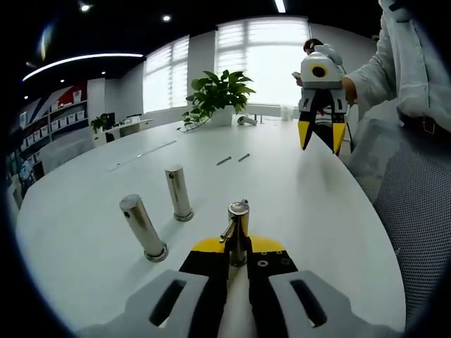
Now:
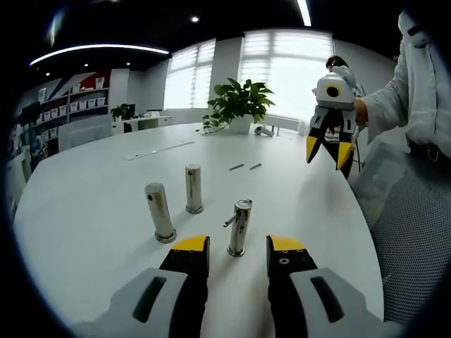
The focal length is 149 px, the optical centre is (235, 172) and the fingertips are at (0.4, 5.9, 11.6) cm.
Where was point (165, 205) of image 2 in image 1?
[147, 219]
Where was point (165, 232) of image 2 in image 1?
[154, 249]
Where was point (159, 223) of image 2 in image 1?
[145, 241]
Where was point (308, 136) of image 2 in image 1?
[299, 121]
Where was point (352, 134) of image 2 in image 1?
[345, 113]
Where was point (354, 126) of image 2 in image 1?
[346, 105]
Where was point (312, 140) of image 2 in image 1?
[304, 124]
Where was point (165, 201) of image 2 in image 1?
[146, 215]
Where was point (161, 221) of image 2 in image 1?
[146, 238]
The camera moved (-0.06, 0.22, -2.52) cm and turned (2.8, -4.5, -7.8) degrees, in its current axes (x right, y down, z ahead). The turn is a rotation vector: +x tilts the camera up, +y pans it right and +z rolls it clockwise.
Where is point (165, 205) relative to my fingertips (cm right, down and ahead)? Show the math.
Same point in image 1: (147, 219)
Lens distortion: too large to triangulate
Depth ≈ 13.0 cm
Right of the camera ≈ -6.8 cm
Down from the camera ≈ 3.2 cm
Offset = (right, down, depth) - fingertips = (-6.8, 3.2, 13.0) - (0.4, 5.9, 11.6) = (-7.2, -2.7, 1.4) cm
If I closed now, would that point be between the fingertips? no
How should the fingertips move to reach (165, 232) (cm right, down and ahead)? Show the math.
Same point in image 1: (154, 249)
Lens distortion: too large to triangulate
Depth ≈ 13.6 cm
Right of the camera ≈ -7.4 cm
Down from the camera ≈ 6.3 cm
Offset = (right, down, depth) - fingertips = (-7.4, 6.3, 13.6) - (0.4, 5.9, 11.6) = (-7.8, 0.4, 2.0) cm
If I closed now, would that point be between the fingertips? no
